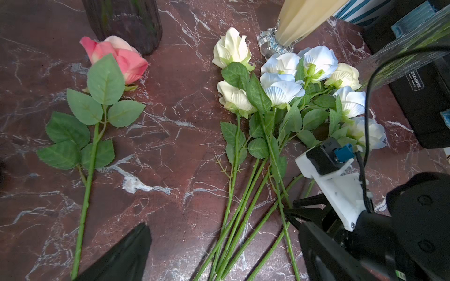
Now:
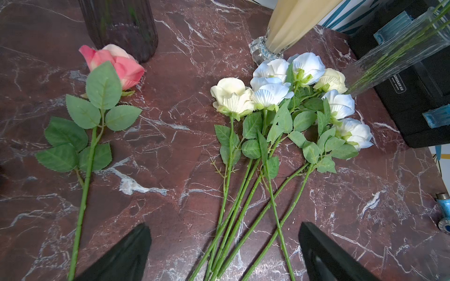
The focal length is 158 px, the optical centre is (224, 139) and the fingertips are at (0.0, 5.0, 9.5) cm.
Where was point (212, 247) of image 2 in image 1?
[216, 248]
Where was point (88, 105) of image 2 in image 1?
[90, 101]
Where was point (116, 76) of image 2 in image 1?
[119, 70]
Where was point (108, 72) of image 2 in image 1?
[110, 66]
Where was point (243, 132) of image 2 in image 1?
[249, 130]
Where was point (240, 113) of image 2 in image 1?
[248, 111]
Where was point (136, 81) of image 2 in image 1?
[139, 75]
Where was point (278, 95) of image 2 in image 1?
[290, 94]
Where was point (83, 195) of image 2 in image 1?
[85, 193]
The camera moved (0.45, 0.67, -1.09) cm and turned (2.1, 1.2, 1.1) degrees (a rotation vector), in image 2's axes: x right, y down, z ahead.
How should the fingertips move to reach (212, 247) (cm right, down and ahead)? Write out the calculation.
In image 1: (216, 248)
Lens distortion: small
Without the rotation = (216, 248) rotated by (-2.1, -1.2, -1.1) degrees = (215, 257)
Disparity in y = 257 - 247 = 10 px
Pixels from centre = 257 - 139 = 118 px
Depth = (focal length * move down - pixels from centre * move ahead) / disparity = (158 * 0.67 - 118 * (-1.09)) / 10 = (105.86 - (-128.62)) / 10 = 234.48 / 10 = 23.4 cm
Right of the camera ≈ -1.9 cm
Down from the camera ≈ 14.9 cm
From the fingertips = (right, down, depth) - fingertips = (-1.9, 14.9, 23.4) - (0.0, 5.0, 9.5) = (-1.9, 9.9, 13.9) cm
Between the fingers? no
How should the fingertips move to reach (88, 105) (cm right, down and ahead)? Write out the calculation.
In image 1: (90, 101)
Lens distortion: small
Without the rotation = (90, 101) rotated by (-2.1, -1.2, -1.1) degrees = (85, 109)
Disparity in y = 109 - 105 = 4 px, too small to triangulate
Depth by eye ≈ 22.3 cm
Right of the camera ≈ -19.3 cm
Down from the camera ≈ -4.5 cm
From the fingertips = (right, down, depth) - fingertips = (-19.3, -4.5, 22.3) - (0.0, 5.0, 9.5) = (-19.3, -9.5, 12.8) cm
Between the fingers? no
